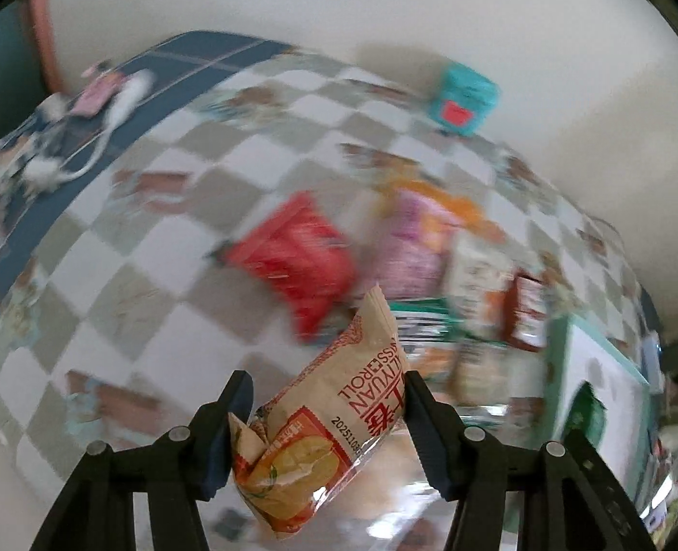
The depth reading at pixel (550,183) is 387 mm.
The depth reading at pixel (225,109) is 296 mm.
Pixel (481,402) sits 189 mm from the camera.
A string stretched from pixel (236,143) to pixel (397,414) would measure 288 mm.
